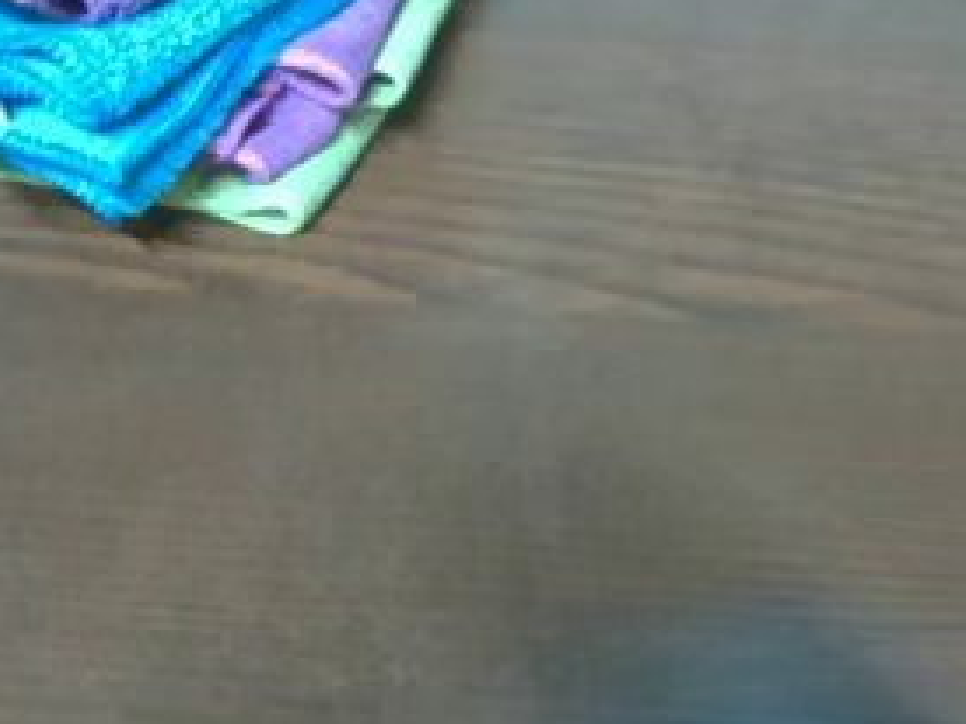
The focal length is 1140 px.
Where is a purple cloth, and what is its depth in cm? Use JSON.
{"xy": [285, 120], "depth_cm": 31.6}
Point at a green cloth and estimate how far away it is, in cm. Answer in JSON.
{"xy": [271, 208], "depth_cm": 31.9}
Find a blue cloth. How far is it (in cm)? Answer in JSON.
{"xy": [124, 89], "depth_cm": 27.1}
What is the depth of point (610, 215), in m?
0.339
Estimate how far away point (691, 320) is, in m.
0.313
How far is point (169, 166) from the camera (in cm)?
29.0
